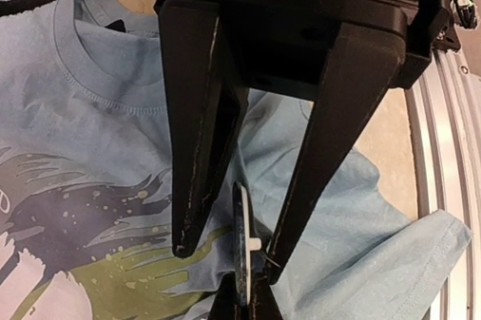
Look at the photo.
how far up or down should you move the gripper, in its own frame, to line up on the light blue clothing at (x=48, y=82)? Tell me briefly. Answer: About 0.6 inches up.
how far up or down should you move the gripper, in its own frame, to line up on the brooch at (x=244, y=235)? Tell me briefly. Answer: About 0.5 inches up.
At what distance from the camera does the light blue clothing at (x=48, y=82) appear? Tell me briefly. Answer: It's about 8.6 inches away.
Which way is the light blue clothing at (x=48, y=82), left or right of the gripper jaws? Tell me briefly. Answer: Easy: left.
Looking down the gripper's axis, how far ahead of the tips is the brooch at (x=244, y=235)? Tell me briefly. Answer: 0.4 inches or so.
